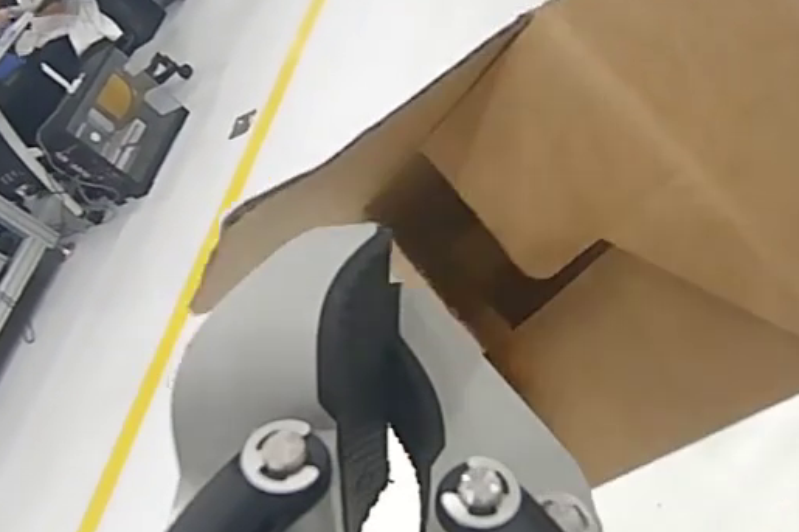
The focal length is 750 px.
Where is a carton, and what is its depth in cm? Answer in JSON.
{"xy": [703, 168], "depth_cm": 12.3}
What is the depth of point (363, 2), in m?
2.704
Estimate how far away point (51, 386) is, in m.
2.649
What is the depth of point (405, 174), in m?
0.155
